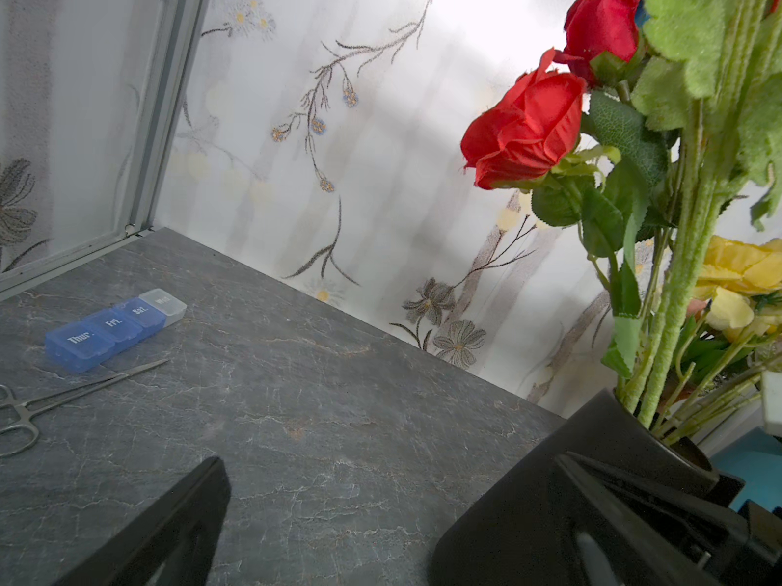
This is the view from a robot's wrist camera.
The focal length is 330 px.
To bring the black vase within the gripper's grasp, should the gripper travel toward the camera image's left side?
A) no
B) yes
A)
Want the blue pill organiser at (92, 339) closer to the image centre? Push it from which side, left or right?
A) right
B) left
B)
